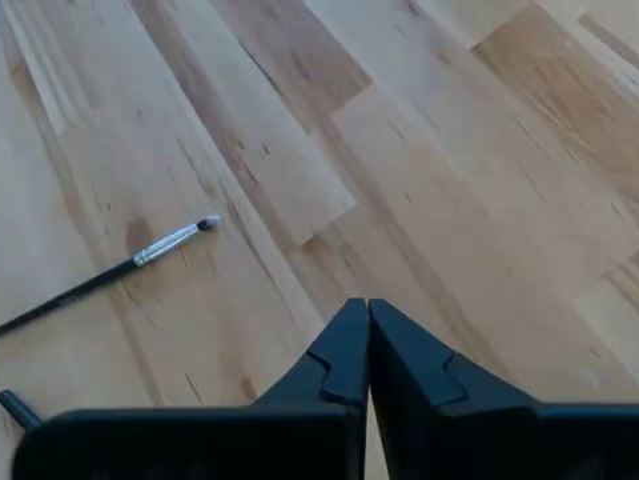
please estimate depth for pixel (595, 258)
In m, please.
0.168m
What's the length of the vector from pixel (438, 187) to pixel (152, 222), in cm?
15.5cm
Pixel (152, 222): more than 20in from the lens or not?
no
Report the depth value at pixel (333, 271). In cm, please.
20.1cm
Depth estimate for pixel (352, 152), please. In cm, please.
21.4cm
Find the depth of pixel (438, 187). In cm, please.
19.6cm
